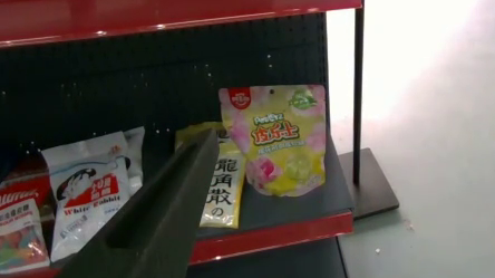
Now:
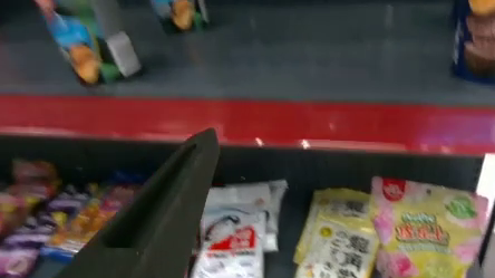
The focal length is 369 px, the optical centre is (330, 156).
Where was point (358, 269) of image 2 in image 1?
[229, 185]
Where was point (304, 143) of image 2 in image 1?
[106, 31]
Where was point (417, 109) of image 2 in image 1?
out of view
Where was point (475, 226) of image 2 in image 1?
[317, 113]
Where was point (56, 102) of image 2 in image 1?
out of view
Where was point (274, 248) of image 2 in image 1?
[141, 189]
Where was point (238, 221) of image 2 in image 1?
[94, 173]
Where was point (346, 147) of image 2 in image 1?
[150, 29]
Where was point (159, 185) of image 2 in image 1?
on the gripper
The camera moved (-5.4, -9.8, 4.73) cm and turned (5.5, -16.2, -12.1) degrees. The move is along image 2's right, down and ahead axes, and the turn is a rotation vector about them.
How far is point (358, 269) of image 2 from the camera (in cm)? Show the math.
Match in image 1: (229, 185)
Lens distortion: small
Without the rotation = (229, 185) rotated by (-5.5, 16.2, 12.1) degrees = (327, 209)
Disparity in y = 209 - 269 = -60 px
Pixels from centre = 209 - 156 = 53 px
Depth = (focal length × move down - pixels from centre × move ahead) / disparity = (369 × (-9.8) - 53 × 4.73) / (-60) = (-3616.2 - 250.69) / (-60) = -3866.89 / (-60) = 64.4 cm
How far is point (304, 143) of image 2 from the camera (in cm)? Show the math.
Match in image 1: (106, 31)
Lens distortion: small
Without the rotation = (106, 31) rotated by (-5.5, 16.2, 12.1) degrees = (257, 52)
Disparity in y = 52 - 143 = -91 px
Pixels from centre = 52 - 156 = -104 px
Depth = (focal length × move down - pixels from centre × move ahead) / disparity = (369 × (-9.8) - (-104) × 4.73) / (-91) = (-3616.2 - (-491.92)) / (-91) = -3124.28 / (-91) = 34.3 cm
